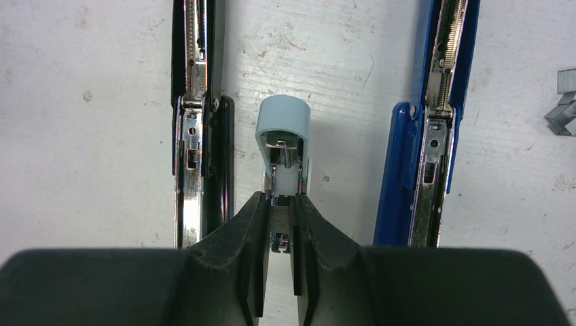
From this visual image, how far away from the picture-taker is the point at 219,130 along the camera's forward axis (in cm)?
17.6

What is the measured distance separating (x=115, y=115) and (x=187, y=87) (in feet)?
0.225

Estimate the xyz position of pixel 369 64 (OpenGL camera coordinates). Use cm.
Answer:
(5.0, 5.8, -17.5)

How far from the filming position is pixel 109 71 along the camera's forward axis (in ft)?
0.626

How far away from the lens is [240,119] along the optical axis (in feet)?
0.612

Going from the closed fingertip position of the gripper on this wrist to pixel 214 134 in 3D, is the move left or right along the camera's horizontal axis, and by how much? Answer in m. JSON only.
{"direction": "left", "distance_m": 0.038}

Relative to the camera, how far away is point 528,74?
0.167 m

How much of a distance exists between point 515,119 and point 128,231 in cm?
25.7

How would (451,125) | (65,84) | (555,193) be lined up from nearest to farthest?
1. (451,125)
2. (555,193)
3. (65,84)

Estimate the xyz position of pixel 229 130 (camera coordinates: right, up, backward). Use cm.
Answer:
(-3.5, 2.0, -18.1)

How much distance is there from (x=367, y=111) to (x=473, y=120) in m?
0.062

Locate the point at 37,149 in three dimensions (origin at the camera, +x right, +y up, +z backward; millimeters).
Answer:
(-174, 9, -203)

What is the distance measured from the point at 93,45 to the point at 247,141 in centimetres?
11.9

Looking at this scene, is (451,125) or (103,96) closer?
(451,125)

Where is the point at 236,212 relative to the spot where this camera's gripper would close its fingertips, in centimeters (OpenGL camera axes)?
(-3.0, -1.5, -4.6)

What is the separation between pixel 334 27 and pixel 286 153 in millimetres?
86

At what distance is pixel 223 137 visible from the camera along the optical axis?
17.9cm

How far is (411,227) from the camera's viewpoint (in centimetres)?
15.6

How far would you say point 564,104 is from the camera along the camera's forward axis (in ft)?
0.534

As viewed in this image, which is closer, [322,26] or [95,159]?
[322,26]

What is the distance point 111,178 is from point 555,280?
11.50 inches

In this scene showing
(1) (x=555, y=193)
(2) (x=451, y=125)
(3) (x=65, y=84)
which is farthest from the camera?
(3) (x=65, y=84)

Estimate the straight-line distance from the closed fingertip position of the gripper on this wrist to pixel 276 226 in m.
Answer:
0.015

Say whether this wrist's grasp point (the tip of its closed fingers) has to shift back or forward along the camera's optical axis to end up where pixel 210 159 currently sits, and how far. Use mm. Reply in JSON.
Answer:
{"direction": "forward", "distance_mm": 20}

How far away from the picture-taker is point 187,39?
0.159 m

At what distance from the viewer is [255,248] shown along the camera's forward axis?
8.7cm
